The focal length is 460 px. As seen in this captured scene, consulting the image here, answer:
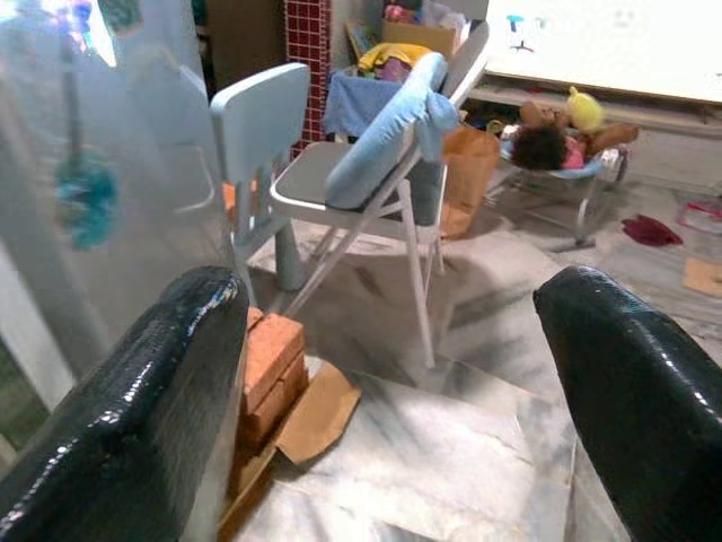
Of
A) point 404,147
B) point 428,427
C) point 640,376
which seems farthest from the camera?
point 428,427

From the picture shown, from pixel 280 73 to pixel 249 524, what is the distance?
0.898 metres

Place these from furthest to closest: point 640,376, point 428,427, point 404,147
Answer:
point 428,427 > point 404,147 > point 640,376

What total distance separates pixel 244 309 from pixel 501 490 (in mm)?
963

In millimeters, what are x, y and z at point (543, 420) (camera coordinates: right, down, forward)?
(418, 351, 1038)

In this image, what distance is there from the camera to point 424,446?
97.3cm

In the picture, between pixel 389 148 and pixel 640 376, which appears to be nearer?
pixel 640 376

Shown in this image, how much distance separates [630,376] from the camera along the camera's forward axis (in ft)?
0.235

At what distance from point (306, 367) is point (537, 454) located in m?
0.537

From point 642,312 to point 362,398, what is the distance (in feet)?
3.402

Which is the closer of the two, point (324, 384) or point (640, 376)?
point (640, 376)

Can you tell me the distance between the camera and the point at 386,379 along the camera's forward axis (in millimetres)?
1112

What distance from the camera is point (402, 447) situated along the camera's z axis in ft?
3.178

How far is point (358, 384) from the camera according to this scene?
1096mm

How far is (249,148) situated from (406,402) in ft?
2.175

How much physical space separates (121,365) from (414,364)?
113.1 centimetres

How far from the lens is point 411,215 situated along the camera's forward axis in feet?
3.000

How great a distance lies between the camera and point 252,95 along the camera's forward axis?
89.1 cm

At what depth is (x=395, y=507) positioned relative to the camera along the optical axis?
0.869m

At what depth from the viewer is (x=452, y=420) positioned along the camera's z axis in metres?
1.027

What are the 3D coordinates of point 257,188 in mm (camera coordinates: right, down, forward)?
(-238, -182, 1055)

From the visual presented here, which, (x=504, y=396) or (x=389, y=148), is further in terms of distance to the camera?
(x=504, y=396)

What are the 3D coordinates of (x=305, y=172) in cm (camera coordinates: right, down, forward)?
(-13.3, -22.7, 109.7)
